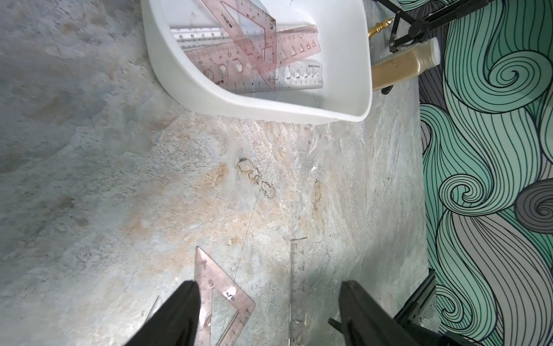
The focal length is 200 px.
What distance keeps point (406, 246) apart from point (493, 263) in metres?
0.294

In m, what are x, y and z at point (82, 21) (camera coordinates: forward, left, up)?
(0.126, 0.123, 0.090)

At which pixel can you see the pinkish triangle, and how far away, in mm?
(203,274), 169 mm

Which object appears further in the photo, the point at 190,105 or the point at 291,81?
the point at 291,81

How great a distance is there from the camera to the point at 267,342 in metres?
0.211

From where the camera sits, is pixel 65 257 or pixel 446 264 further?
pixel 446 264

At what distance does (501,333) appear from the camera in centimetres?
56.3

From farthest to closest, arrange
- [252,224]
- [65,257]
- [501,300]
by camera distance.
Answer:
1. [501,300]
2. [252,224]
3. [65,257]

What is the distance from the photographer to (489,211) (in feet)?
1.908

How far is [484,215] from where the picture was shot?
588 millimetres

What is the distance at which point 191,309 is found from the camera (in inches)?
3.29

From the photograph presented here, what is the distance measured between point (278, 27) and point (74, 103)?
8.31 inches

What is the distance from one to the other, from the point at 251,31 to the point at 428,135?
2.254 feet

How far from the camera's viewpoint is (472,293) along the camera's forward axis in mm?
603

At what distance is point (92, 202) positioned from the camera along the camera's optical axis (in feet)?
0.409

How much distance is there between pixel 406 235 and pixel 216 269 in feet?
1.627

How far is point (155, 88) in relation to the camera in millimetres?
152

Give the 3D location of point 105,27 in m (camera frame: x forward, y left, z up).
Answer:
(0.134, 0.114, 0.091)
